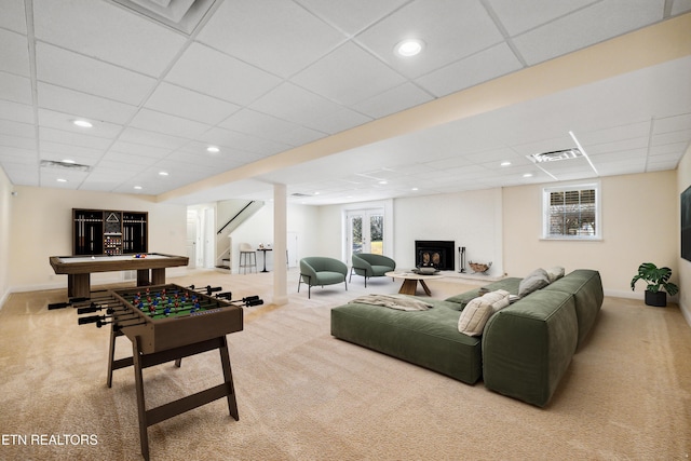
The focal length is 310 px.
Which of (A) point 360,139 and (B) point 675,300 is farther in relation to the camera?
(B) point 675,300

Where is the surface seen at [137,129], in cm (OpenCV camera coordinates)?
(-228, -112, 343)

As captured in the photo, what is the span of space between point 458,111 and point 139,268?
19.2 ft

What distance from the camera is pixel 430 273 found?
6.34 m

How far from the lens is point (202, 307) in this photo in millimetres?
2465

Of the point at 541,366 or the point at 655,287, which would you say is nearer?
the point at 541,366

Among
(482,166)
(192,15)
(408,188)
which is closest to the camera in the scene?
(192,15)

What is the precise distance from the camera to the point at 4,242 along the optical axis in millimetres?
5898

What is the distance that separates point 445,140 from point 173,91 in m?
2.61

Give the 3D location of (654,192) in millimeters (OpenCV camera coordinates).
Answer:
(5641, -689, 5684)

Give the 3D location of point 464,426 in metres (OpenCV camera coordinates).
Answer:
(0.78, 1.29, 2.04)

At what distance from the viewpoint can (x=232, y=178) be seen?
571cm

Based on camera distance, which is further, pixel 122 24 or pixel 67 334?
pixel 67 334

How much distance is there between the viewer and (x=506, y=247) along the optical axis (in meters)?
7.44

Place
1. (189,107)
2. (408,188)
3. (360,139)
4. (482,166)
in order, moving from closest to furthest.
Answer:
(189,107) < (360,139) < (482,166) < (408,188)

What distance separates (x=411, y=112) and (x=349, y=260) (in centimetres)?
845

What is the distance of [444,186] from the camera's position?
7184mm

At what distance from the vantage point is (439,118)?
9.20ft

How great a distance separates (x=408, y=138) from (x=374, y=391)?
2.38 m

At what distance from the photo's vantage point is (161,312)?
2262 millimetres

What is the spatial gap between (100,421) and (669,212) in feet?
27.5

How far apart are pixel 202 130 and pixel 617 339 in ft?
17.6

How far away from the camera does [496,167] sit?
5.12 metres
